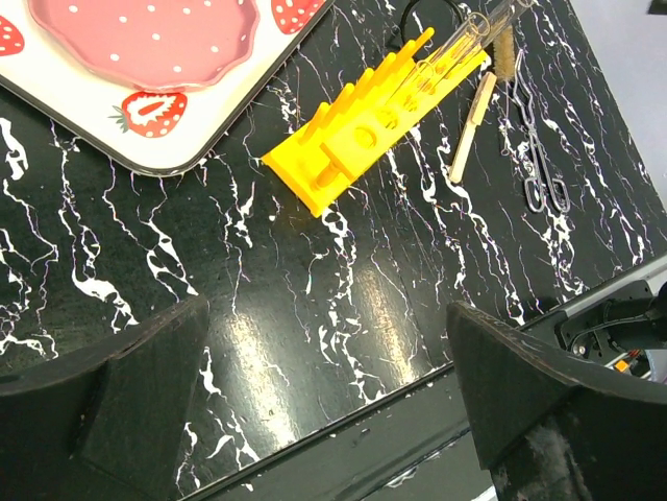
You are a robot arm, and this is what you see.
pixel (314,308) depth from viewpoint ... 38.3 cm
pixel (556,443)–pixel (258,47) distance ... 44.0 cm
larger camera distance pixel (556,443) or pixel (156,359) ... Pixel (156,359)
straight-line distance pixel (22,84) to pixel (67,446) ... 36.1 cm
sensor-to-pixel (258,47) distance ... 41.8 cm
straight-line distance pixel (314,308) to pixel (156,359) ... 28.4 cm
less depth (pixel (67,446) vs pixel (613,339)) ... Pixel (67,446)
